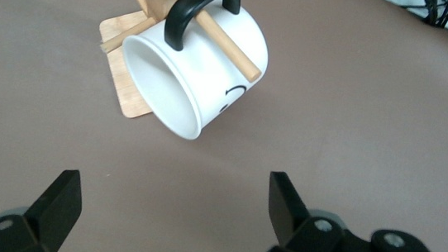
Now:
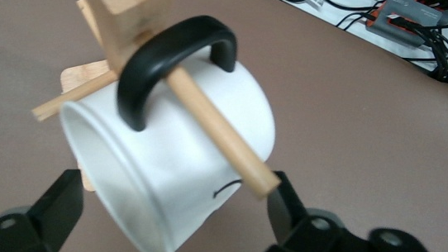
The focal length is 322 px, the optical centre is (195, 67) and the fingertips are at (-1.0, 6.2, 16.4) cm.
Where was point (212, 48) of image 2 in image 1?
out of view
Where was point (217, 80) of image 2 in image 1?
[227, 19]
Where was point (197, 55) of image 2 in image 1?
[214, 3]
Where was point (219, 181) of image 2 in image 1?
[229, 84]
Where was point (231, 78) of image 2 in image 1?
[236, 19]
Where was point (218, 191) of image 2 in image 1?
[228, 90]
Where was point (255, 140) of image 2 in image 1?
[253, 58]
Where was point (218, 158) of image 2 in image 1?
[229, 68]
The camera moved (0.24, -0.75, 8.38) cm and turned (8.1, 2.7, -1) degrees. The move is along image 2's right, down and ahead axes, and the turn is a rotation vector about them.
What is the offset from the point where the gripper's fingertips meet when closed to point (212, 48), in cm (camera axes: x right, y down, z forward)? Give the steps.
In image 1: out of view, so can't triangulate
Estimated depth: about 15.7 cm
Right of the camera = (x - centre x) * depth / focal length = (212 - 195) * 15.7 / 322 = 0.8 cm
Down from the camera = (y - centre y) * depth / focal length = (48 - 67) * 15.7 / 322 = -0.9 cm
From the fingertips = (right, down, depth) - fingertips = (0.8, -0.9, 15.7) - (-1.0, 6.2, 16.4) = (1.8, -7.1, -0.7) cm
Would the fingertips close on that exact spot? no
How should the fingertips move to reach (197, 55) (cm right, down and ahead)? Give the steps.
In image 1: (214, 3)
Lens distortion: small
With the camera's turn undone = (214, 3) rotated by (-8.1, -2.7, 1) degrees = (199, 50)
Parallax in y = 50 - 55 = -5 px, too small to triangulate
Estimated depth: about 16.6 cm
Right of the camera = (x - centre x) * depth / focal length = (197 - 195) * 16.6 / 322 = 0.1 cm
Down from the camera = (y - centre y) * depth / focal length = (55 - 67) * 16.6 / 322 = -0.6 cm
From the fingertips = (right, down, depth) - fingertips = (0.1, -0.6, 16.6) - (-1.0, 6.2, 16.4) = (1.1, -6.8, 0.2) cm
Would the fingertips close on that exact spot? no
